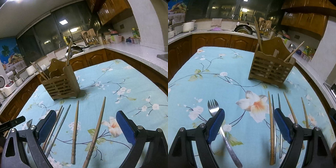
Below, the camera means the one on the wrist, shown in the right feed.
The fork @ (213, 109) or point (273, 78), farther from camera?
Point (273, 78)

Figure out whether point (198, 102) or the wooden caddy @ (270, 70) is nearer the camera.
Point (198, 102)

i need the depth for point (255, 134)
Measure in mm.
Around 163 mm

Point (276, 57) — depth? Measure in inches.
Around 9.8 in

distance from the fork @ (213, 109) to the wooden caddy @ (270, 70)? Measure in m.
Around 0.225 m

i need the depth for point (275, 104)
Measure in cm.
Around 25.1 cm

